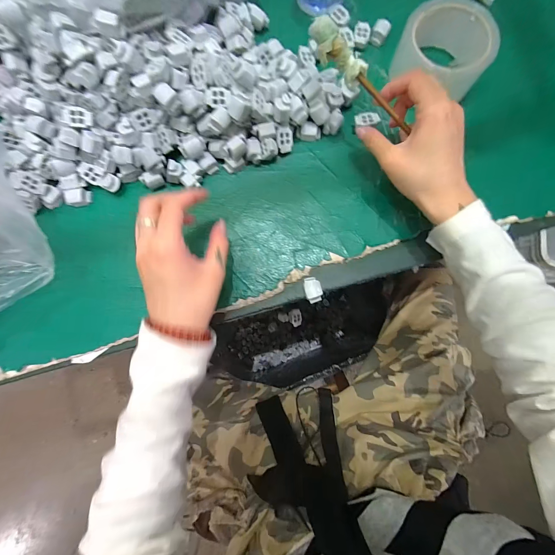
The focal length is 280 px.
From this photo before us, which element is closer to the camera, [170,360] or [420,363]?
[170,360]

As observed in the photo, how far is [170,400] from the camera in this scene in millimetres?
233

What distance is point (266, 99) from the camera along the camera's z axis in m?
0.296

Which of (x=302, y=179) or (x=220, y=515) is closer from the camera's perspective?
(x=302, y=179)

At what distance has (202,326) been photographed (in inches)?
9.23

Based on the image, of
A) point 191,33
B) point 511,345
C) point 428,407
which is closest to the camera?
point 511,345

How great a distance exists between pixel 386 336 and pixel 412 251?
280 millimetres

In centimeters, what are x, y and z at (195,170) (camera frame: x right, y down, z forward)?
(-9.1, -11.9, 31.1)

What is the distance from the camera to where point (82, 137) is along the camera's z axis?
0.285 m

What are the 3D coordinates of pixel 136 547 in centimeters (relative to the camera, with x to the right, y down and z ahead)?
(-11.7, 22.4, 23.2)

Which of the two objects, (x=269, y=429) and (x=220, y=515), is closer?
(x=220, y=515)

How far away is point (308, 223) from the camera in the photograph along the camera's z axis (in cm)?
31.4

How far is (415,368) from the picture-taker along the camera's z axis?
1.560 ft

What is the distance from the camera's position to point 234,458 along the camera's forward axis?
44.9cm

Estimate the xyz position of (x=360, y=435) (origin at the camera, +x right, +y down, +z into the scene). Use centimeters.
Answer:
(12.6, 24.1, 42.5)

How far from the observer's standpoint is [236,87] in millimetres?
293

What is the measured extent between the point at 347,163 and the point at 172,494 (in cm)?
38.3

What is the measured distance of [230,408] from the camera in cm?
51.2

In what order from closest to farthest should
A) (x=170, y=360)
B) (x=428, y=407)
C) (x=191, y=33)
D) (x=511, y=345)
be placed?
1. (x=170, y=360)
2. (x=511, y=345)
3. (x=191, y=33)
4. (x=428, y=407)

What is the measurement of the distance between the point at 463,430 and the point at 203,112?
0.578 meters

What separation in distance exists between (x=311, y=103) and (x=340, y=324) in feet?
2.827

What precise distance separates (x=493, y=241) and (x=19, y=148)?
49.0cm

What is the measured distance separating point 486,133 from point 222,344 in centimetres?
91.7
